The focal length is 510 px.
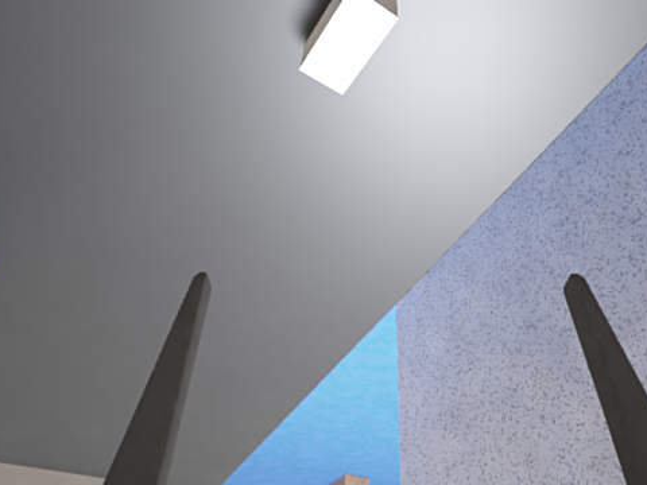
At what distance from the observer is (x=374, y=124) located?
0.25 metres

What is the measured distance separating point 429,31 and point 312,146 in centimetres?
8.1

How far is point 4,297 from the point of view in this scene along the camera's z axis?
15.45 inches

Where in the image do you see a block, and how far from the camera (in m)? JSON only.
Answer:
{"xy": [347, 39], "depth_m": 0.198}

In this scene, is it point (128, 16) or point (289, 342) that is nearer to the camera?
point (128, 16)

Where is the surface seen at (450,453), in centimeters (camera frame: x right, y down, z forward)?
(20.4, 33.8, 81.0)

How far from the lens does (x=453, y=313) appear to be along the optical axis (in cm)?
92.8

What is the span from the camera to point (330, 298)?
36.7 cm

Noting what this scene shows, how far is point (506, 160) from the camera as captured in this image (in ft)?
0.86

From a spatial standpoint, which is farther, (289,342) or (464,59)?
(289,342)

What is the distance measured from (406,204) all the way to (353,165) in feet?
0.14

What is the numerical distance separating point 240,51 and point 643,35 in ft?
0.56

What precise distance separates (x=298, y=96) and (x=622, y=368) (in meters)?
0.18

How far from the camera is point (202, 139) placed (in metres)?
0.27

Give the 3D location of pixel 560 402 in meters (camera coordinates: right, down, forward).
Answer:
(0.297, 0.201, 0.628)

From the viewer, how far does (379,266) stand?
0.34m

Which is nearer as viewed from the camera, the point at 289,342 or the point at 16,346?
the point at 289,342

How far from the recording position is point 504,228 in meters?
0.85
